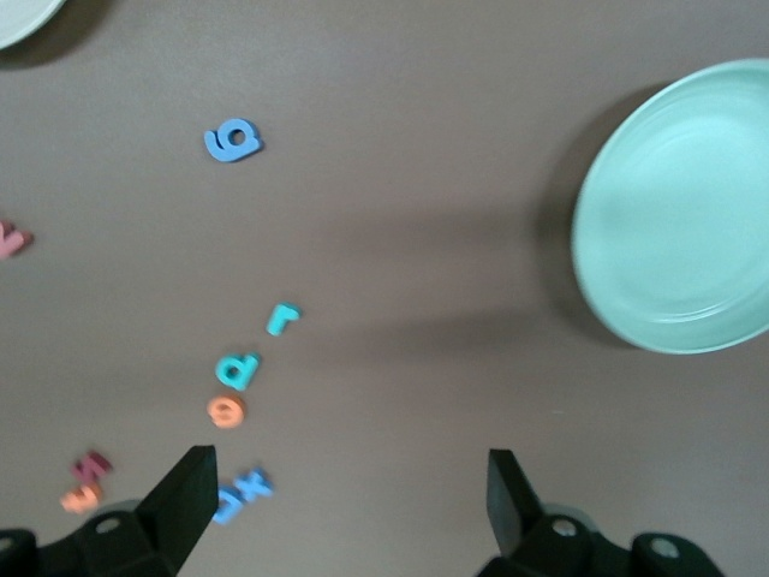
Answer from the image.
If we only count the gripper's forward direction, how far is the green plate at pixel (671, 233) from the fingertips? 18.1 cm.
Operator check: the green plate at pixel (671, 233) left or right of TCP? Right.
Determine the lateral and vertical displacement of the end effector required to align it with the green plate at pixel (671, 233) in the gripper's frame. Right: 21.9 cm, up: 8.0 cm.
